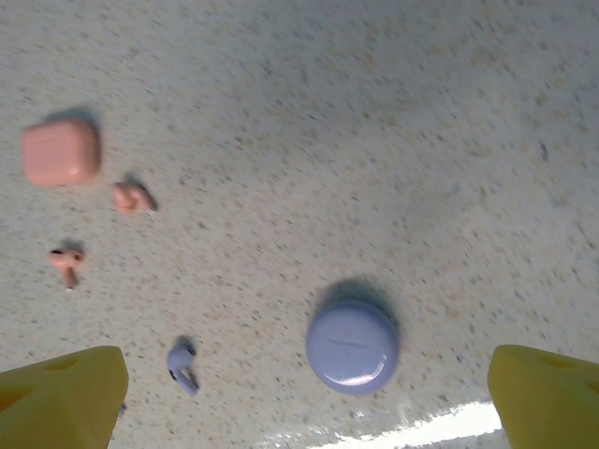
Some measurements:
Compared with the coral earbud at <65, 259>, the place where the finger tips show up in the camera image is lower.
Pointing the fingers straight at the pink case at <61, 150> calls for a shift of 163 mm left and 12 mm up.
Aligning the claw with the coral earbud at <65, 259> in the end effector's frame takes 169 mm left and 62 mm down.
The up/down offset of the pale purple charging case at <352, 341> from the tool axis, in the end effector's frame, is 61 mm down.
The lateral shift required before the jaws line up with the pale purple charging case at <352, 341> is 24 mm right.
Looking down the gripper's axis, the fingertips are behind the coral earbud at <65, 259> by 152 mm.
